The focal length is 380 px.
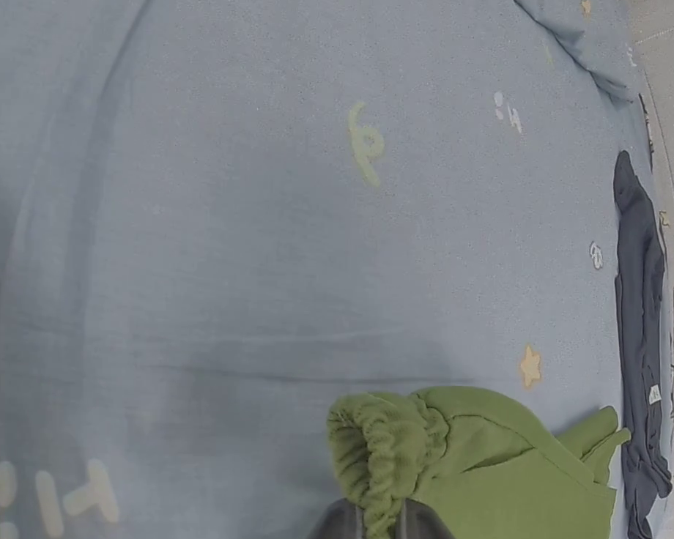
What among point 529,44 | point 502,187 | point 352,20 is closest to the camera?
point 352,20

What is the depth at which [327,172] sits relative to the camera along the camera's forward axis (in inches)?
8.07

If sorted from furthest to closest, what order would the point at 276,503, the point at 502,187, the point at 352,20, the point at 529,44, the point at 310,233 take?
the point at 529,44 → the point at 502,187 → the point at 352,20 → the point at 310,233 → the point at 276,503

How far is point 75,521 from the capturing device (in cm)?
11.1

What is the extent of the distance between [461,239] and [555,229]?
170mm

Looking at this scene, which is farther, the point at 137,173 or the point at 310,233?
the point at 310,233

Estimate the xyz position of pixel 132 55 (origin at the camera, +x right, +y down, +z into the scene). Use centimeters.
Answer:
(-9.5, -9.9, 15.4)

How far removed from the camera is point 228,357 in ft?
0.522

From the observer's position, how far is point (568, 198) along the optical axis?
0.390m

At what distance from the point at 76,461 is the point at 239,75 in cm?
18.8

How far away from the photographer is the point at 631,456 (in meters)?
0.412

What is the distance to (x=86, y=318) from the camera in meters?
0.131

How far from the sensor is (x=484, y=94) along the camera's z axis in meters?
0.316

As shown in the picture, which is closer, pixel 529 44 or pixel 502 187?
pixel 502 187

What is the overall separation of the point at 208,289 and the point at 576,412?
38.1 cm

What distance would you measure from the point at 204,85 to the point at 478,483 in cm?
24.7

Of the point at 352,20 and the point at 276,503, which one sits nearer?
the point at 276,503

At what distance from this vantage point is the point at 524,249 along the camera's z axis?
310mm

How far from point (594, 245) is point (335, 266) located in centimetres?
39.7

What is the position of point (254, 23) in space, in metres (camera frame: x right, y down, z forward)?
(-0.048, -0.137, 0.193)

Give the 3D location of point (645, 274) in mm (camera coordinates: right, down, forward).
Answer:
(530, -2, 531)

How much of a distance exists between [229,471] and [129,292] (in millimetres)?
85

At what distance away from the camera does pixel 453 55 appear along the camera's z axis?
29.9cm
